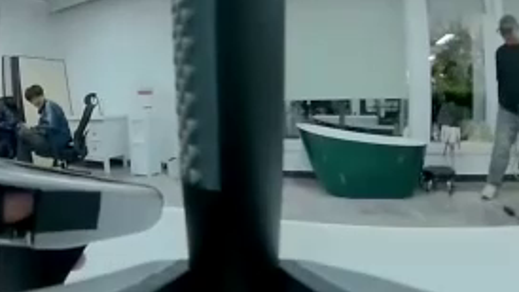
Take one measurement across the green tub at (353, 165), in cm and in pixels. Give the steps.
Real size ≈ 104.9 cm
Edges: (308, 157), (419, 174)
Apparent size = √((419 - 308)² + (174 - 157)²) = 112 px
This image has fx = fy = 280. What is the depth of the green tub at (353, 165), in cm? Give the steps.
Depth = focal length · real size / apparent size = 280 · 104.9 / 112 = 262.2 cm
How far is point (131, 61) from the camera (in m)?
3.939
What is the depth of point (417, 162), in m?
2.307
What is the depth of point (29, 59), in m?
3.708
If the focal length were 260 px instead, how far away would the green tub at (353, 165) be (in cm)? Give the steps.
Depth = focal length · real size / apparent size = 260 · 104.9 / 112 = 243.5 cm
